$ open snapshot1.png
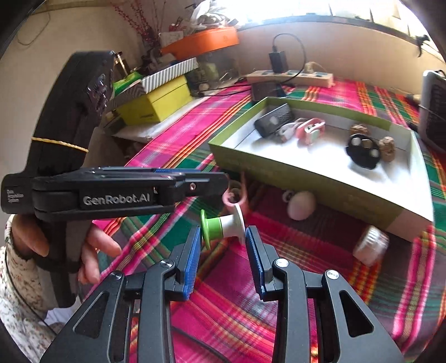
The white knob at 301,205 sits 12.4 centimeters from the camera.
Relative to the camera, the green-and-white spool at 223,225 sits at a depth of 12.5 centimeters.
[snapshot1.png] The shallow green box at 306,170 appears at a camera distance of 12.3 centimeters.
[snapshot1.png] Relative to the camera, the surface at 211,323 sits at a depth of 9.9 centimeters.
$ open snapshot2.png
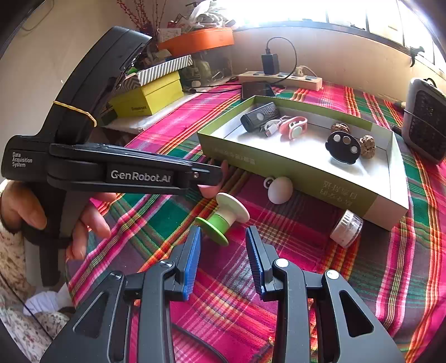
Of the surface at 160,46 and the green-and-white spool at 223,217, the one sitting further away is the surface at 160,46.
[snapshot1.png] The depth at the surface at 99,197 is 6.2 centimeters.
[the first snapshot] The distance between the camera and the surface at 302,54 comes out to 39.6 centimeters.
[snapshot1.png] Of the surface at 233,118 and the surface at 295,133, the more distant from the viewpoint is the surface at 233,118.
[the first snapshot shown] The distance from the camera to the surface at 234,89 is 44.3 centimeters.
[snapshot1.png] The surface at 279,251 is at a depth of 12.5 centimeters.
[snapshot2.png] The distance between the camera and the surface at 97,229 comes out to 11.0 centimeters.
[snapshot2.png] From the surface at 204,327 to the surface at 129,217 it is 14.8 centimeters.
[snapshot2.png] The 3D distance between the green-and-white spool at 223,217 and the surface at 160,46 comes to 71.1 centimeters.
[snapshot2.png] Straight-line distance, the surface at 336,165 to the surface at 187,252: 18.3 centimeters.
